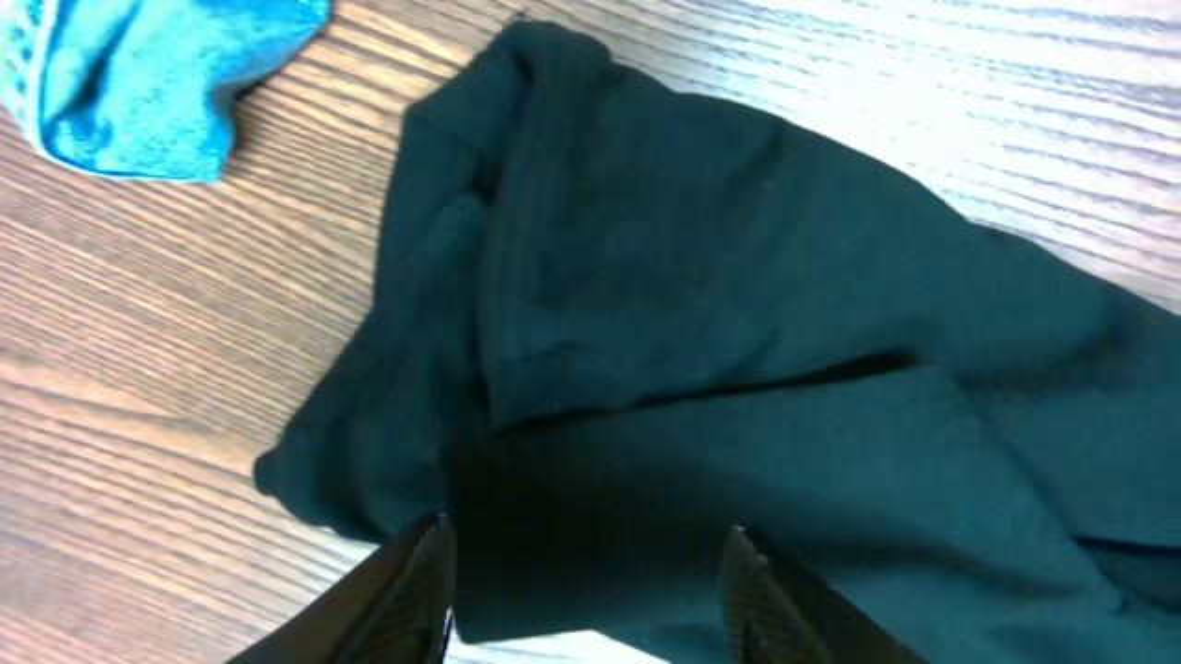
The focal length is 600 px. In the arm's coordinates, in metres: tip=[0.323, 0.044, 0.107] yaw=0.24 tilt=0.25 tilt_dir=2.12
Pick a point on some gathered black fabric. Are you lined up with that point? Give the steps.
Gathered black fabric: pixel (698, 338)
Going straight down, the gripper lands at: (613, 371)
Gap right in the image ≈ 0.026 m
Gap up in the image ≈ 0.011 m
Image right, in the arm's axes = (cos(yaw), sin(yaw)) = (cos(0.24), sin(0.24)) = (0.971, 0.238)
Image up, in the arm's axes = (-sin(yaw), cos(yaw)) = (-0.238, 0.971)
Move = gap right × image right + gap up × image up = 0.026 × (0.971, 0.238) + 0.011 × (-0.238, 0.971) = (0.023, 0.017) m
New position = tip + move = (0.323, 0.044) + (0.023, 0.017) = (0.346, 0.061) m
Distance to move = √(0.023² + 0.017²) = 0.029 m
Lined up (within 0.02 m)? 0.029 ≥ 0.02, so no
